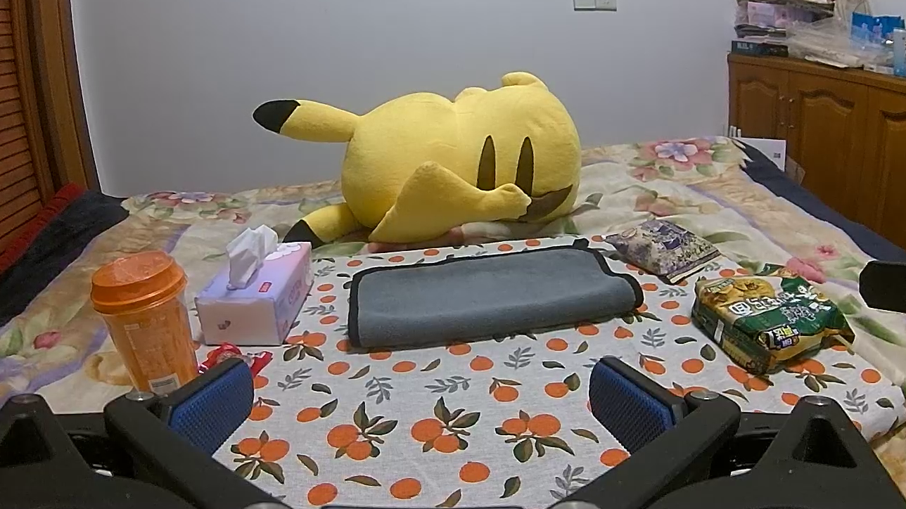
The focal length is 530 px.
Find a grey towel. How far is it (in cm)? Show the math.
Position in the image: (490, 300)
Endpoints: (348, 315), (632, 276)
Size in the image = √((632 − 348)² + (315 − 276)²) = 287 px
Actual size ≈ 29.8 cm
Depth = focal length × actual size ÷ size in the image = 530 × 29.8 ÷ 287 = 55.0 cm
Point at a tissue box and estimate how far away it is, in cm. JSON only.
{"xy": [257, 300], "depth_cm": 49.7}
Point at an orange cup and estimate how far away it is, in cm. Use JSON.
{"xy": [147, 321], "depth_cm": 35.5}
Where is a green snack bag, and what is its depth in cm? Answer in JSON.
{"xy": [769, 313], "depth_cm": 40.7}
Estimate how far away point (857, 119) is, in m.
1.12
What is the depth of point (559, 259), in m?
0.63
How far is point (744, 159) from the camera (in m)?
1.03
